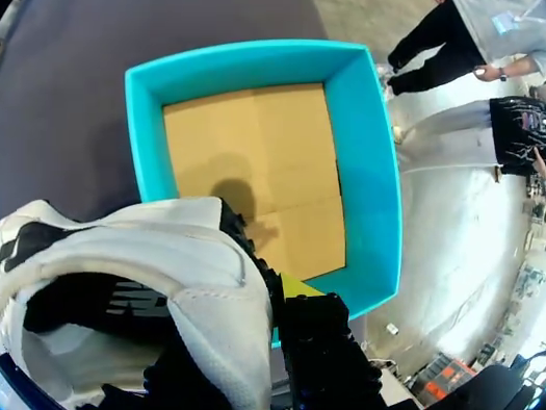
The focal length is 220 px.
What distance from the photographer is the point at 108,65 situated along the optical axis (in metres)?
0.254

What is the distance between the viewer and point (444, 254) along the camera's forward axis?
1688mm

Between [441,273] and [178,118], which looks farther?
[441,273]

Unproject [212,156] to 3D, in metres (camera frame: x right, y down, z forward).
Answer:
(-0.094, -0.075, 0.326)

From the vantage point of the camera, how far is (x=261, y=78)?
285 millimetres

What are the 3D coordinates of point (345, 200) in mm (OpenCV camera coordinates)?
(130, -7, 375)

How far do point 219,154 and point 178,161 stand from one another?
6.7 centimetres

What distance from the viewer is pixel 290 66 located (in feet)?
0.840

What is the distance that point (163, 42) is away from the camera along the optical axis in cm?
27.4

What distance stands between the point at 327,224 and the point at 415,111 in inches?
63.05

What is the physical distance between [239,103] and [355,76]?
184 mm

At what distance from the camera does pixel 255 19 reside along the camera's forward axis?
30.3 centimetres

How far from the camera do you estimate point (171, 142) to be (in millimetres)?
307

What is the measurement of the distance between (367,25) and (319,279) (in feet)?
5.948

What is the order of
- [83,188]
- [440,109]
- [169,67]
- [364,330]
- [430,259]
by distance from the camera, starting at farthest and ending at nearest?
[430,259], [440,109], [364,330], [83,188], [169,67]

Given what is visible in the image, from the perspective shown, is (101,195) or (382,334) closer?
(101,195)

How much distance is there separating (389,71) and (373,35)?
39.6 centimetres

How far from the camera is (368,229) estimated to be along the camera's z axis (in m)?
0.330

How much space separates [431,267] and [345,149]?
205.9 cm

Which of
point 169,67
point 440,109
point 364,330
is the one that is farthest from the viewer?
point 440,109

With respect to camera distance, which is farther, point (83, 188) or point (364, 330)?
point (364, 330)

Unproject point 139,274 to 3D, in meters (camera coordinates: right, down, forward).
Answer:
(-0.047, 0.025, 0.064)

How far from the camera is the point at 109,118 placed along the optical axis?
0.277 meters
